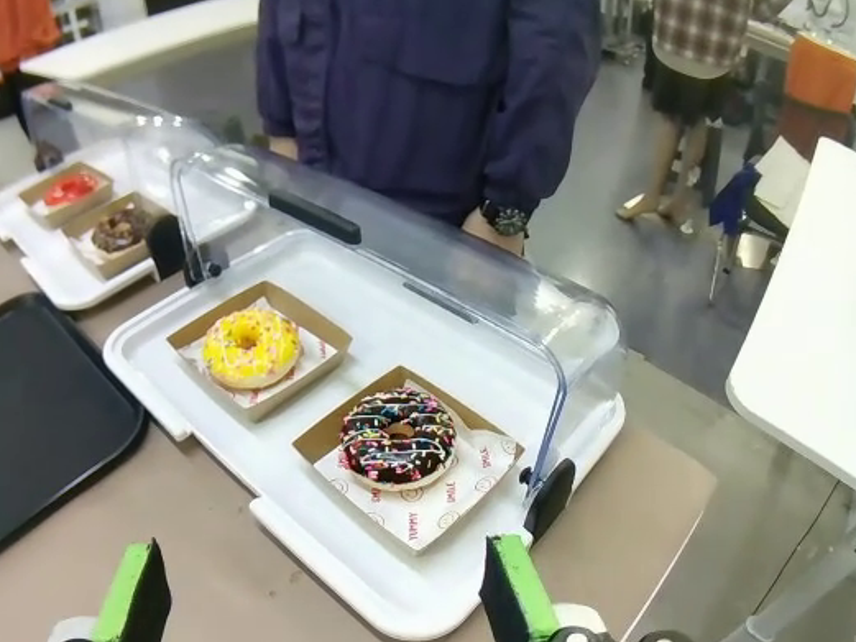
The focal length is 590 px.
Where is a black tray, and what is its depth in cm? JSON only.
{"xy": [12, 417], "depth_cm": 55.2}
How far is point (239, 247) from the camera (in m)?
0.658
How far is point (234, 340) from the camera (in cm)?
56.4
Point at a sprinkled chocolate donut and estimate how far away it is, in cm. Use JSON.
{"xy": [400, 434], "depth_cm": 48.7}
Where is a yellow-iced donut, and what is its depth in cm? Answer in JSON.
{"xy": [253, 348], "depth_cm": 55.7}
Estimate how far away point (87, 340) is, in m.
0.615
